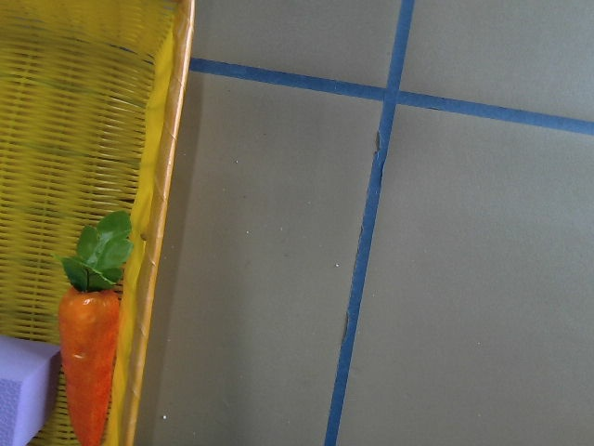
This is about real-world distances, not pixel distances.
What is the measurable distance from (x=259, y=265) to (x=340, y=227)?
7.3 centimetres

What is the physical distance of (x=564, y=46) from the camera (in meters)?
0.335

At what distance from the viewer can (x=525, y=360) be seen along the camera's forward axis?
1.187ft

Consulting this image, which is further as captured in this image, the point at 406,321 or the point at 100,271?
the point at 406,321

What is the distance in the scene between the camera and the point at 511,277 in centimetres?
35.5

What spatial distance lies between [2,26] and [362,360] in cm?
38.1

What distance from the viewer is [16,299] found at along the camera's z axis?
1.120ft

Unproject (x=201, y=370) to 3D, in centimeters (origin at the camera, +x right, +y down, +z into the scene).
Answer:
(-8.0, 12.4, 35.8)

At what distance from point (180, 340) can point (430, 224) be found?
22.6cm

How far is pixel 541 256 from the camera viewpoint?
0.353 meters

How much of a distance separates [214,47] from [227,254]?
16.2 cm

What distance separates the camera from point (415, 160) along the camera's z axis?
0.343m

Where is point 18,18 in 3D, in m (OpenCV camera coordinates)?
(-0.204, -0.149, 0.311)

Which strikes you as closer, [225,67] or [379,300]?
[225,67]

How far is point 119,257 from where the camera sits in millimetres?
318

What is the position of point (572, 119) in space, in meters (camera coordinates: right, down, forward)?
(0.219, -0.082, 0.342)

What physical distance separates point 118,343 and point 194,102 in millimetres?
191

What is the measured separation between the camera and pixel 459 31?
333 mm

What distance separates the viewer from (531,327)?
35.9 cm

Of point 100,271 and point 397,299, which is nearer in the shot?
point 100,271

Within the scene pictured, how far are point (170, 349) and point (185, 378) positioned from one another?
2.8cm

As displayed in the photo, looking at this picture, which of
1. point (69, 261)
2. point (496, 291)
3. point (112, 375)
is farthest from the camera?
point (496, 291)

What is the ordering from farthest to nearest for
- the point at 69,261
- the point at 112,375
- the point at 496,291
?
the point at 496,291, the point at 112,375, the point at 69,261
